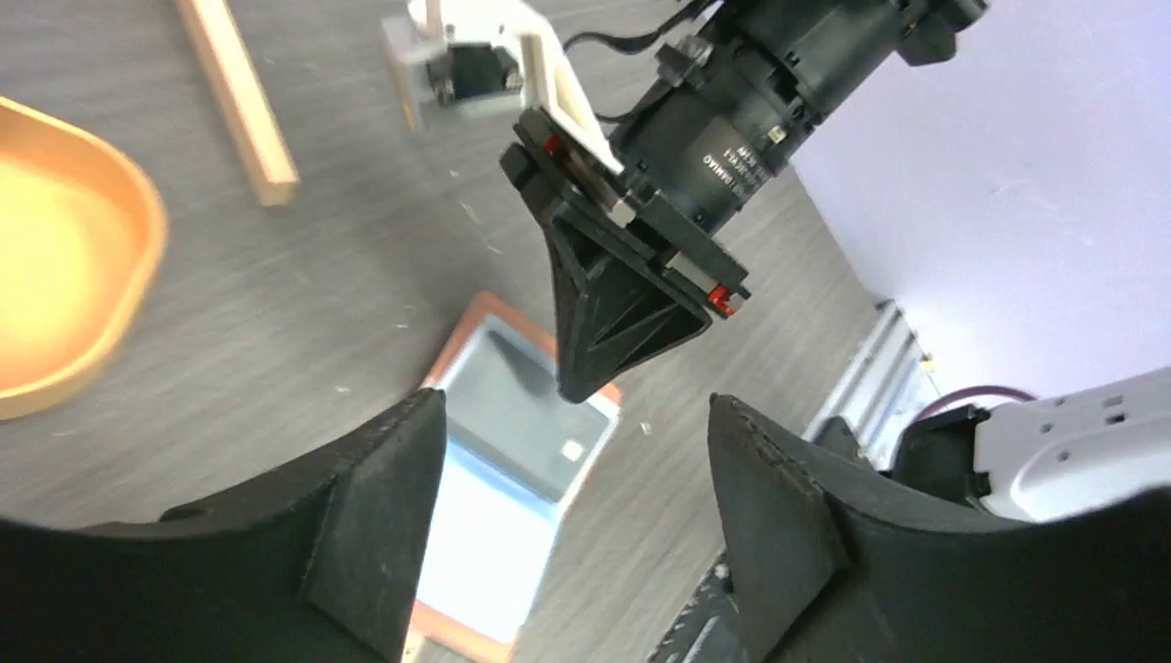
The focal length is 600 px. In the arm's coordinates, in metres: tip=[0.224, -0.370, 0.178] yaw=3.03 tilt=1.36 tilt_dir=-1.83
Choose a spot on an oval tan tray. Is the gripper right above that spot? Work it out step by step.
Oval tan tray: at (83, 217)
Going straight down, the gripper lands at: (369, 499)
Offset right in the image ≈ -0.131 m
Offset up in the image ≈ 0.095 m
Image right, in the arm's axes = (cos(yaw), sin(yaw)) = (cos(3.03), sin(3.03)) = (-0.994, 0.111)
Image up, in the arm's axes = (-sin(yaw), cos(yaw)) = (-0.111, -0.994)
Move = offset right · image right + offset up · image up = -0.131 · (-0.994, 0.111) + 0.095 · (-0.111, -0.994) = (0.120, -0.109) m
Goal = tip + move = (0.224, -0.370) + (0.120, -0.109) = (0.344, -0.479) m
Length of the move = √(0.120² + (-0.109)²) = 0.162 m
Lined up (within 0.02 m)? 0.162 ≥ 0.02, so no
